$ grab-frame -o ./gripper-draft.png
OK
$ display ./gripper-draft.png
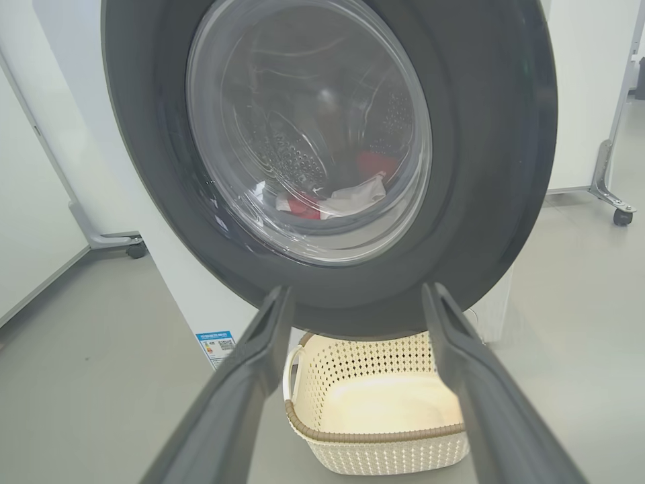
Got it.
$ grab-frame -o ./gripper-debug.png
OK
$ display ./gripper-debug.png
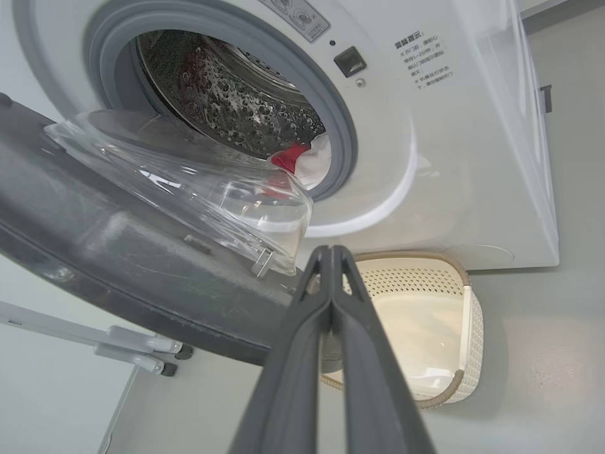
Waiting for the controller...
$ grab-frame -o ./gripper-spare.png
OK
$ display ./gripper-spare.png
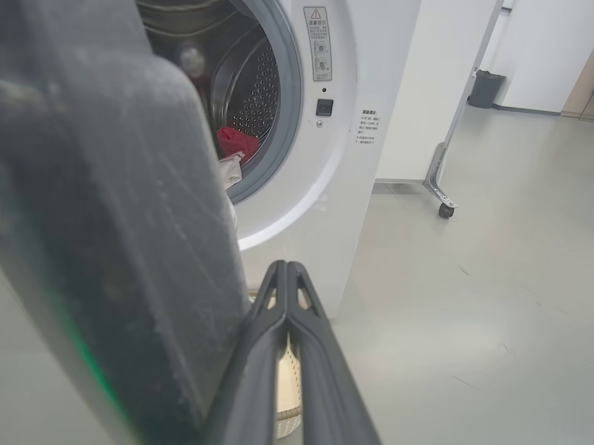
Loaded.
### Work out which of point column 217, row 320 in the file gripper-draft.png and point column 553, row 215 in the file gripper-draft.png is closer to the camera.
point column 217, row 320 in the file gripper-draft.png

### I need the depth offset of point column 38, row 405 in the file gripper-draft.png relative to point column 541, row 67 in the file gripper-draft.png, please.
36.0 cm

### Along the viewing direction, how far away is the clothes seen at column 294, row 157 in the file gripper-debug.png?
48.8 cm

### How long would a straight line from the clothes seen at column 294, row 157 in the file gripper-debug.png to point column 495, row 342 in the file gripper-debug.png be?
42.8 cm

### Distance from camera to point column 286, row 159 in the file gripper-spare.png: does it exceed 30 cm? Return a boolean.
true

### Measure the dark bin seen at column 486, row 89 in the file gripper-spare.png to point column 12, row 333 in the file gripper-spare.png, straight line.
320.6 cm

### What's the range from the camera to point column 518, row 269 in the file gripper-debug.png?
48.8 cm

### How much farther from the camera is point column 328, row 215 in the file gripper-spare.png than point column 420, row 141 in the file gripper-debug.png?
15.4 cm

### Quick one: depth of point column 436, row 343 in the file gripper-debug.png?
49.7 cm

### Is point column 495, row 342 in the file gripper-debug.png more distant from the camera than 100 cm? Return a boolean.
false

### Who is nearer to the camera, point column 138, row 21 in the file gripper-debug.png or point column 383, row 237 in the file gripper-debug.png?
point column 138, row 21 in the file gripper-debug.png

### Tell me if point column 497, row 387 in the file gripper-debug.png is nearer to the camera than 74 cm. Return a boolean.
true

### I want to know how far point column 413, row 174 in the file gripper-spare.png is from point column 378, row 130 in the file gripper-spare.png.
80.8 cm

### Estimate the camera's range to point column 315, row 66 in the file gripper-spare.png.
36.5 cm

